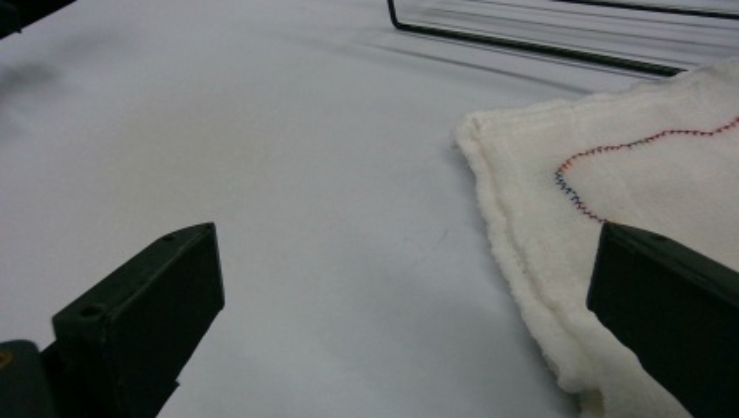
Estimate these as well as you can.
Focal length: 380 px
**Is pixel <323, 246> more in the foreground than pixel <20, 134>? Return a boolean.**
True

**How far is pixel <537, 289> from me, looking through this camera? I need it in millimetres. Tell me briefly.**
It's about 138 mm away.

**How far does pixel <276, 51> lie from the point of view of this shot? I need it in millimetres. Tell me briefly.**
Close to 298 mm.

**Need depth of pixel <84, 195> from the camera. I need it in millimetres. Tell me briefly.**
I'd estimate 235 mm.

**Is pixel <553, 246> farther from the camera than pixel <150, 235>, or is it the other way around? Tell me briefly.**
Looks like pixel <150, 235>.

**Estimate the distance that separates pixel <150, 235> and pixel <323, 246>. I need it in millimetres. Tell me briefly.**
roughly 100 mm

